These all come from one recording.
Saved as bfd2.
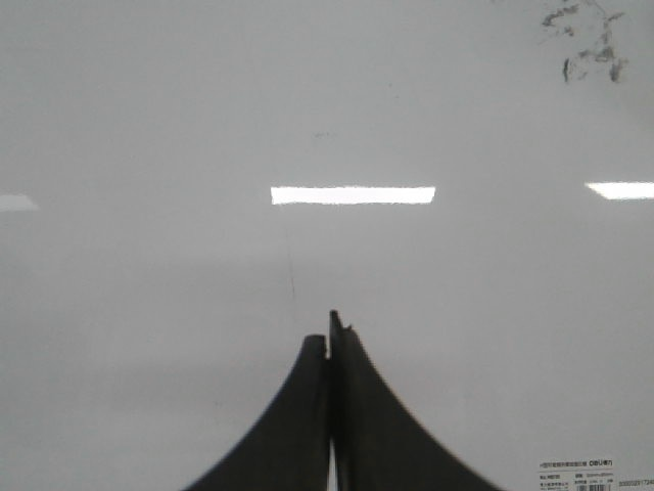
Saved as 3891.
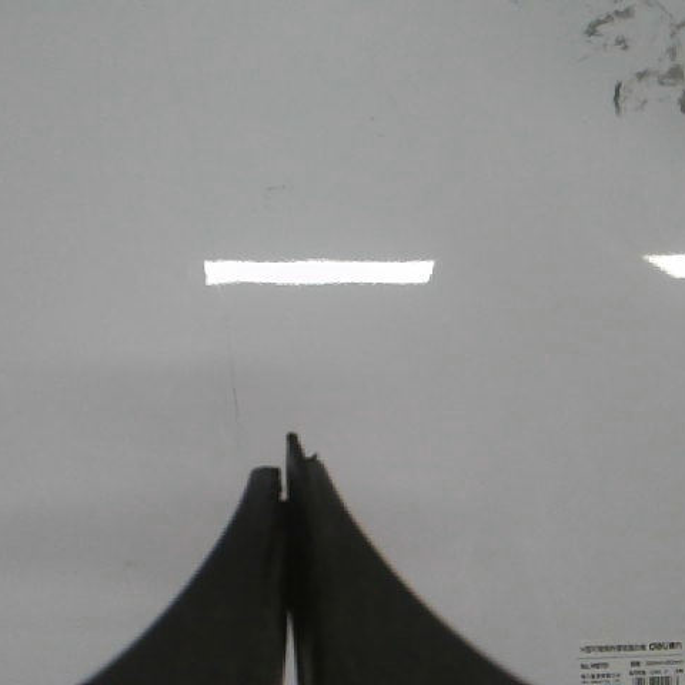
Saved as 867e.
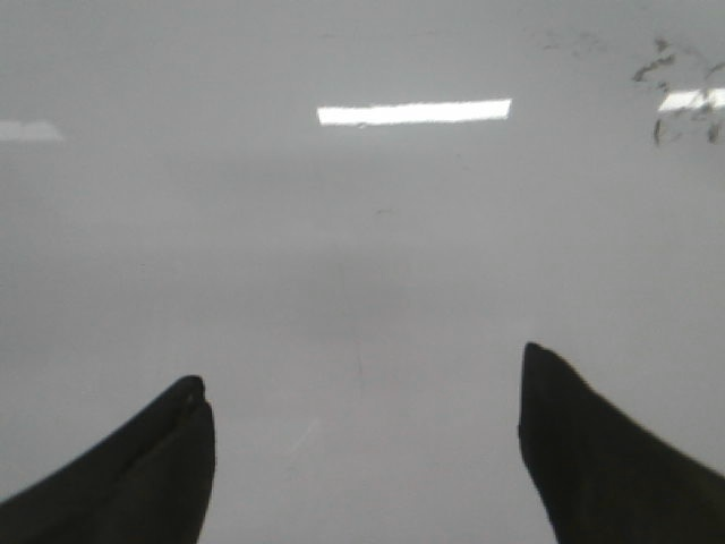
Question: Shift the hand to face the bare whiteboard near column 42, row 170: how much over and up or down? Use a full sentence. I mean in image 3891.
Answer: Pointing the fingers straight at the bare whiteboard near column 42, row 170 calls for a shift of 11.1 cm left and 2.5 cm up.

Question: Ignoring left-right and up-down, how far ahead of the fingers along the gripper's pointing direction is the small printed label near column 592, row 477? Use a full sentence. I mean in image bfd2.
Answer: Along where the gripper points, the separation between its tips and the small printed label near column 592, row 477 is 17.2 cm.

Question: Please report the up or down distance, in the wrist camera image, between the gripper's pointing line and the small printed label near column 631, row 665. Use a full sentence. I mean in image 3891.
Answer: The gripper's vertical error to the small printed label near column 631, row 665, expressed in its own frame, is 20.7 cm down.

